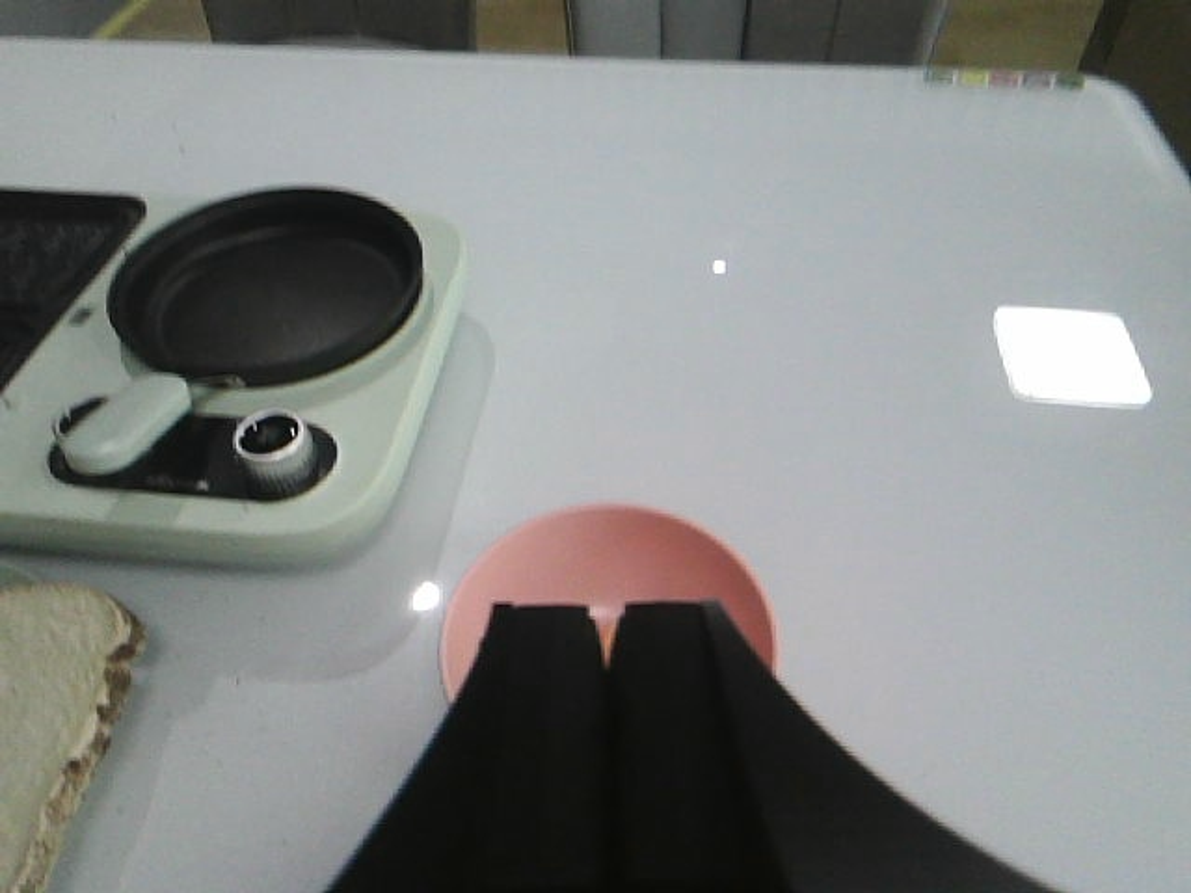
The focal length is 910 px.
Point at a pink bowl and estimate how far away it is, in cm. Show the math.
Location: (605, 559)
Opposite edges: (447, 609), (754, 579)
Apparent span = sqrt((754 - 447)^2 + (609 - 579)^2) = 308 px
Physical span: about 13.1 cm
Distance = focal length * physical span / apparent span = 910 * 13.1 / 308 = 38.7 cm
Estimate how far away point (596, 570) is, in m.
0.423
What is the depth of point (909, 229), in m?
0.660
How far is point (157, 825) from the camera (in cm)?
38.0
